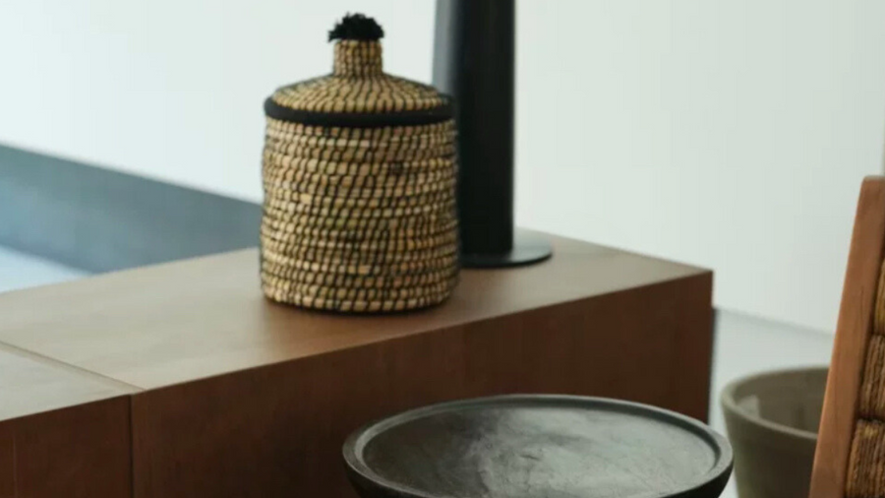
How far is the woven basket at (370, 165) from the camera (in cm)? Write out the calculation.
Edges: (359, 14), (359, 314)
Real size ≈ 27.3 cm
Size in the image = 314 − 14 = 300 px
Focal length ≈ 3770 px
Distance = focal length × real size ÷ size in the image = 3770 × 27.3 ÷ 300 = 343.1 cm
